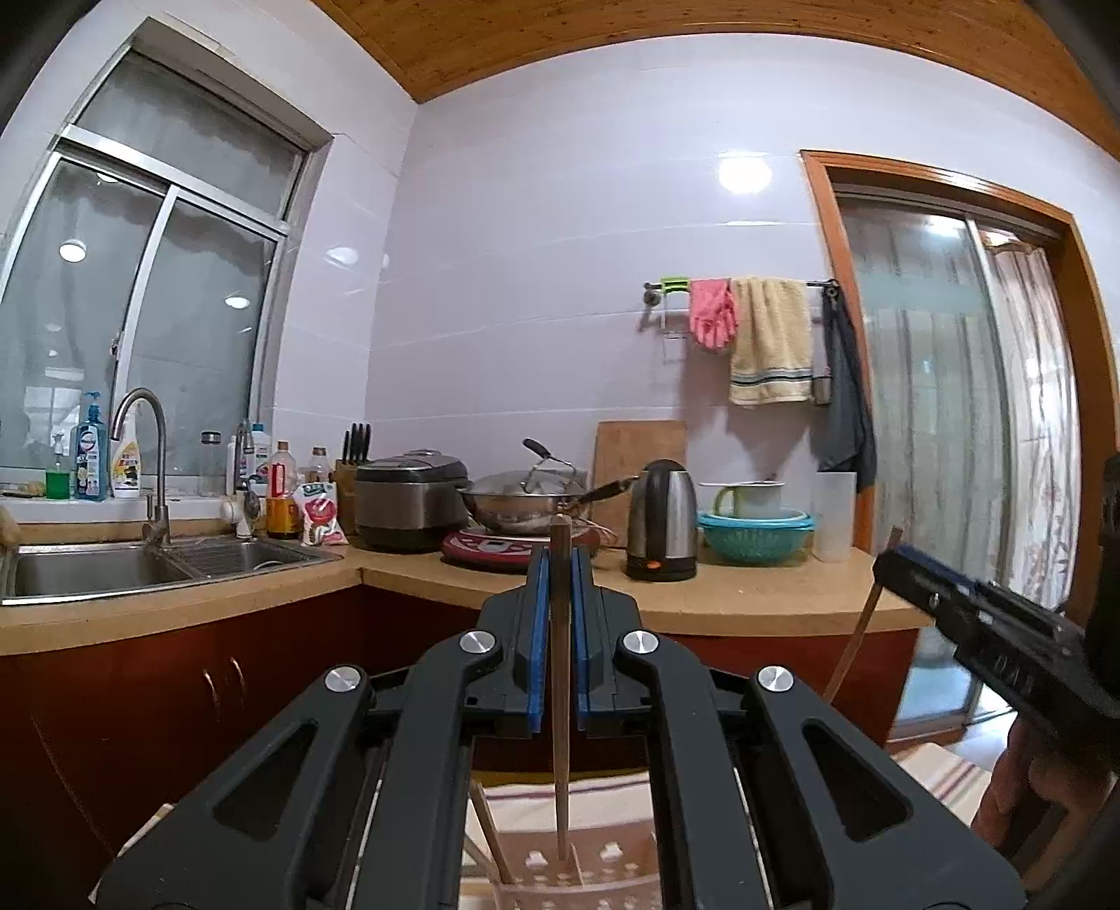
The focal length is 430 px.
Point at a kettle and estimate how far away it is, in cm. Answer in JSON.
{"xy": [663, 497], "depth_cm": 78.8}
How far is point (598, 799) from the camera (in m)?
0.413
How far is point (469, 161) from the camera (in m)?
1.516
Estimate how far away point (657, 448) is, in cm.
118.0
